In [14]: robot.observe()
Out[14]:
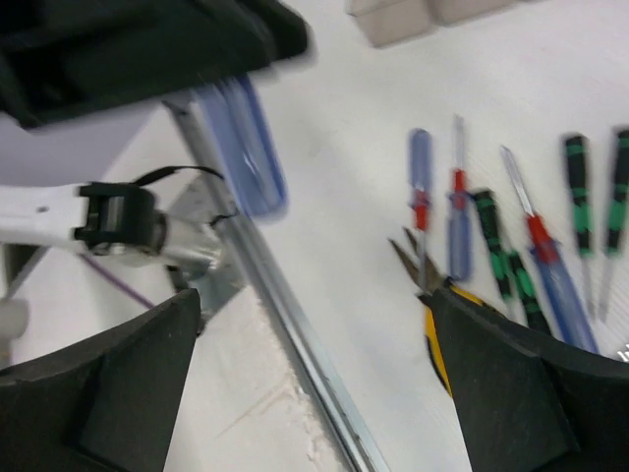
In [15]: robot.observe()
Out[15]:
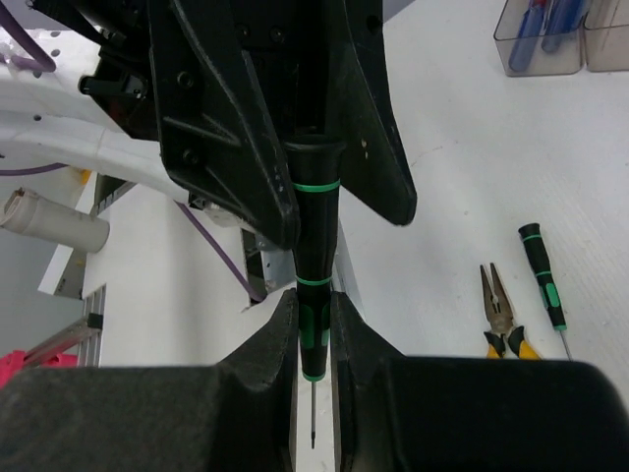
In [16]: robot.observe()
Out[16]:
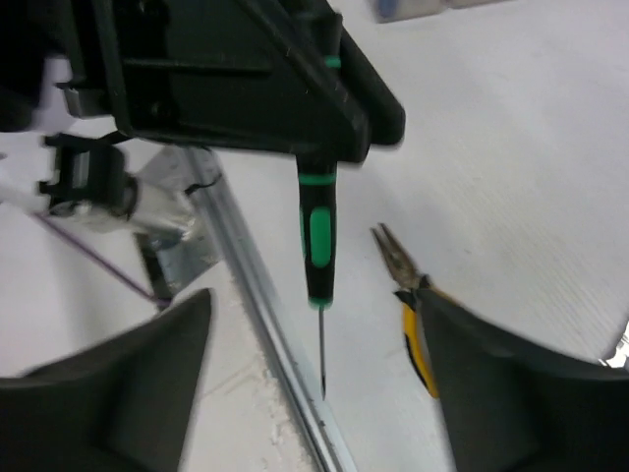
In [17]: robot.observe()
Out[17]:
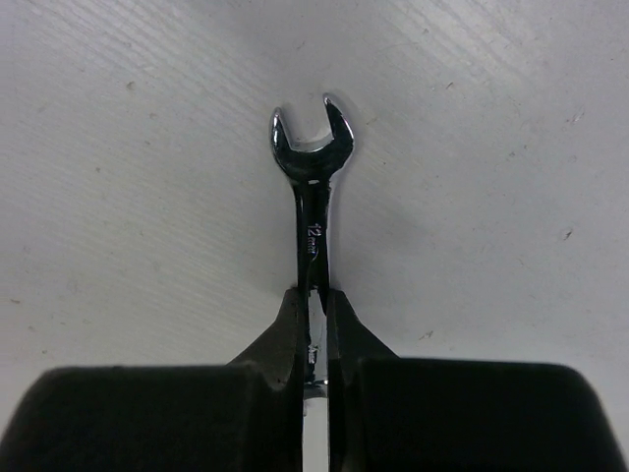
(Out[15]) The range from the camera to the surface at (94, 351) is 29 in.
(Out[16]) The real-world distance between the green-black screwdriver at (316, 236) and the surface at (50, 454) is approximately 3 in.
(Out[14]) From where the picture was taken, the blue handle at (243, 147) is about 5 in away.
